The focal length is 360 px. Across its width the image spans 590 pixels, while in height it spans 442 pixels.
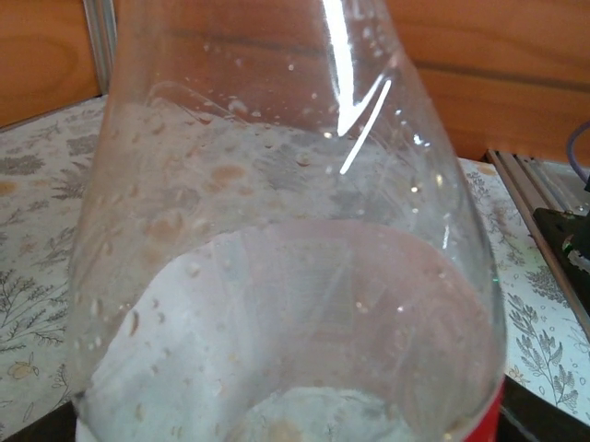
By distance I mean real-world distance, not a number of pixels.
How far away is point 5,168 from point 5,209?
9.6 cm

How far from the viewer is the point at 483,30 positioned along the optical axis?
1.768 ft

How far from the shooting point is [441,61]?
0.572 meters

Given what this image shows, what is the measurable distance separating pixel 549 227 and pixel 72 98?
788 mm

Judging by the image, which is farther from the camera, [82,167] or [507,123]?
[507,123]

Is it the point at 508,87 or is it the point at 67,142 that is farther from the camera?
the point at 508,87

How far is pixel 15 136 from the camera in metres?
0.491

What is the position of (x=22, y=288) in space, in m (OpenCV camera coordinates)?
(-0.210, 0.053, 0.273)

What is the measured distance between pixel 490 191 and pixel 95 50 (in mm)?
736

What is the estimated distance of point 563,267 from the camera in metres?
0.359

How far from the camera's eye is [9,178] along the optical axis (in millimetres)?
400

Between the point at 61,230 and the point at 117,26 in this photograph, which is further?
the point at 117,26

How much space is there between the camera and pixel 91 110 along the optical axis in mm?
604

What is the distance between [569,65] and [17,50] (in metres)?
0.843

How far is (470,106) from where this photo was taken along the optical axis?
0.598 meters

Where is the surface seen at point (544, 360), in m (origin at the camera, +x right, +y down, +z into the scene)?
(0.186, 0.105, 0.267)

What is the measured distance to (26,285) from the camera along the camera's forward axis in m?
0.275
